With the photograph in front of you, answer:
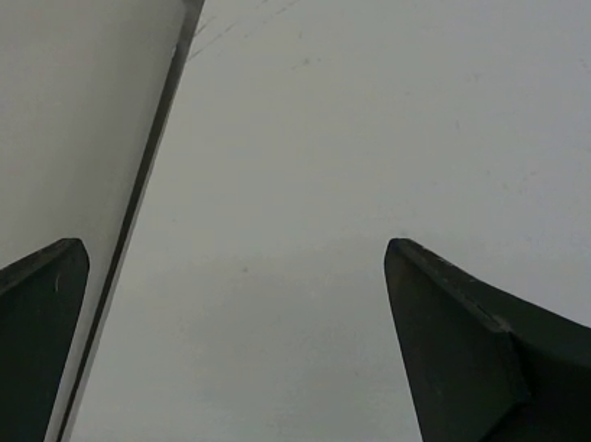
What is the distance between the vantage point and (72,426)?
0.34 meters

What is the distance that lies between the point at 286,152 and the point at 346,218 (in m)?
0.08

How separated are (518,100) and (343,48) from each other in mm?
142

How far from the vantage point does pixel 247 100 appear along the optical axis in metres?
0.44

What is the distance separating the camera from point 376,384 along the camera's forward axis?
0.925 ft

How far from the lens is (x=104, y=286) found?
18.50 inches

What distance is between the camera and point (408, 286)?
13.3 centimetres

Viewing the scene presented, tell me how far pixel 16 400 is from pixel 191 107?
1.255ft

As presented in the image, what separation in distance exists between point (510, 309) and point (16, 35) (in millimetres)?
435

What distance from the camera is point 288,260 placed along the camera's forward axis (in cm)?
34.1

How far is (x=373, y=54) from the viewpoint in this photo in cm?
40.6

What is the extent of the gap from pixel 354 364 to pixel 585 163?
15.7 centimetres

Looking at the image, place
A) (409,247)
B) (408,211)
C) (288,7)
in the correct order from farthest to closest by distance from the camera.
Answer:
1. (288,7)
2. (408,211)
3. (409,247)

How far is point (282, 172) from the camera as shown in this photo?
0.38 m

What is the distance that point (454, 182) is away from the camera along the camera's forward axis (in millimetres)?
324

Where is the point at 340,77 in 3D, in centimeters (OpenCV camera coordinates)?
(3.2, -10.5, 40.8)

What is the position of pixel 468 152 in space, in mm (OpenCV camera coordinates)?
(99, -40, 330)

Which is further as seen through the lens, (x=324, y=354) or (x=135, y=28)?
(x=135, y=28)

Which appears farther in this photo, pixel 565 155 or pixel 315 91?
pixel 315 91

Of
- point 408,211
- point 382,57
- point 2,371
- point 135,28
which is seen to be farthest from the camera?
point 135,28

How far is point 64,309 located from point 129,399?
8.87 inches

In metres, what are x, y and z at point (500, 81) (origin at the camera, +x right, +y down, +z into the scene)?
(0.124, -0.085, 0.347)

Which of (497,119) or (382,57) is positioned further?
(382,57)
